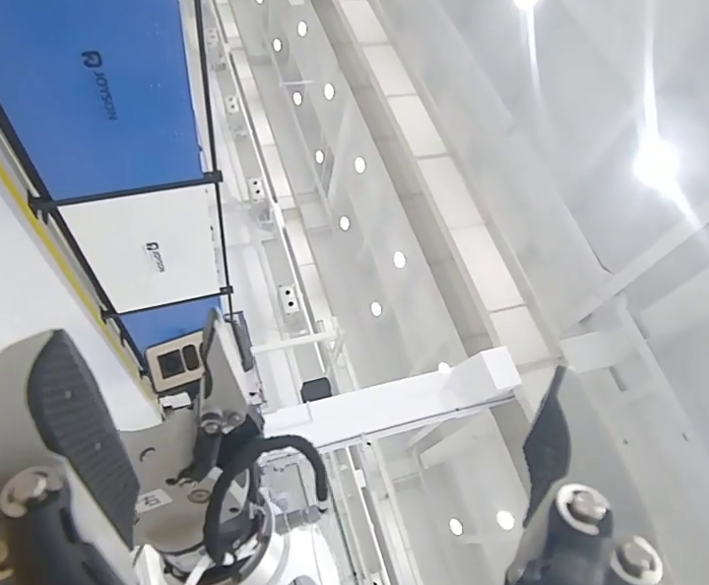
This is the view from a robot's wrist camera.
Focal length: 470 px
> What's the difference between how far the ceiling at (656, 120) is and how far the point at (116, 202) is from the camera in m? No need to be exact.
1.1
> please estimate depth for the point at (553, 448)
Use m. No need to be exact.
0.1
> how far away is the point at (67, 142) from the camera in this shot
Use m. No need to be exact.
2.5
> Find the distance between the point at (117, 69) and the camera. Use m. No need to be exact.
2.3
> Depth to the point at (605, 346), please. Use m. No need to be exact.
4.7
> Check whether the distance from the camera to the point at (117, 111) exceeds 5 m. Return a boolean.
false
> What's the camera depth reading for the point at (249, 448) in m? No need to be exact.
0.2
